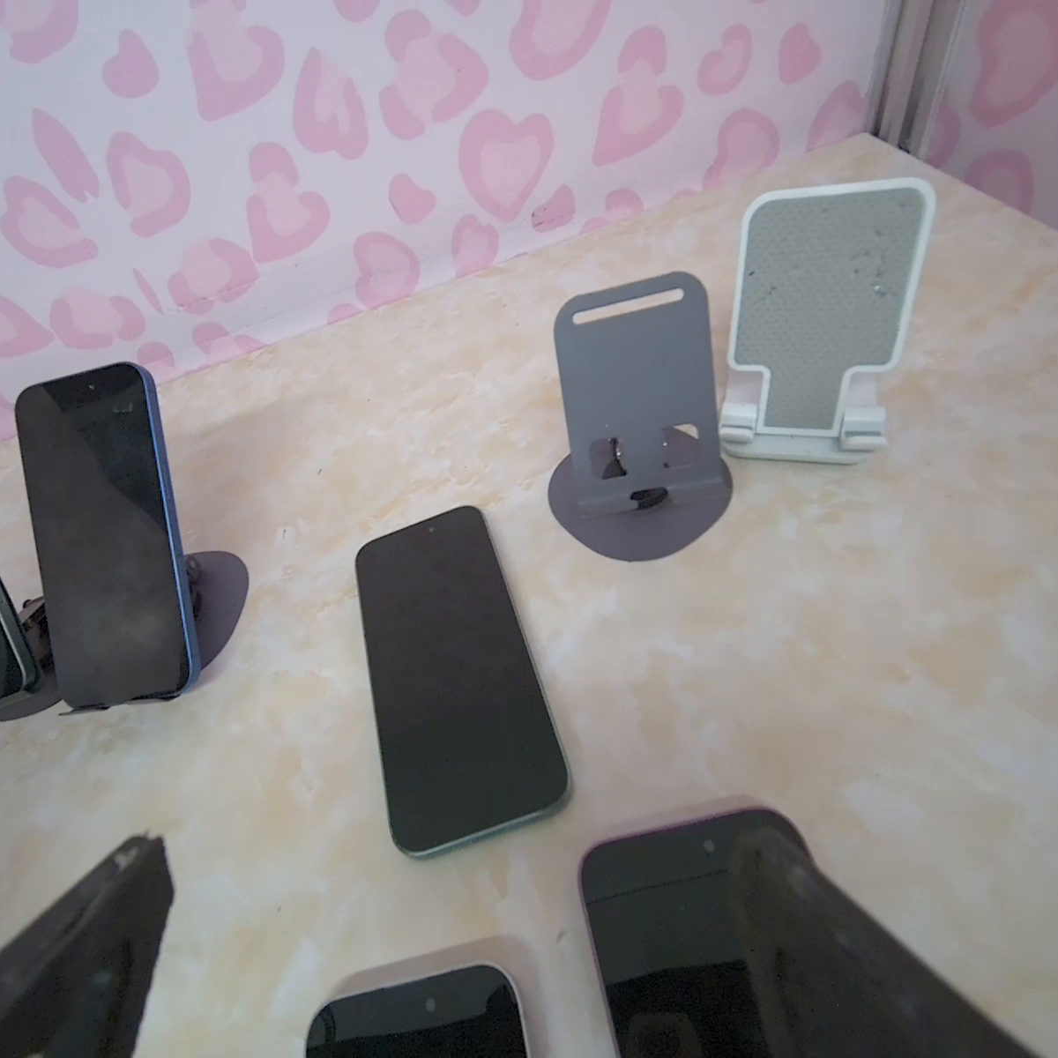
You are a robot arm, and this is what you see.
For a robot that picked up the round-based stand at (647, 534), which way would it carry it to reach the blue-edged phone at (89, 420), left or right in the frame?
Left

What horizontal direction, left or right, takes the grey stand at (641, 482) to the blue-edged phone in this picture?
Left

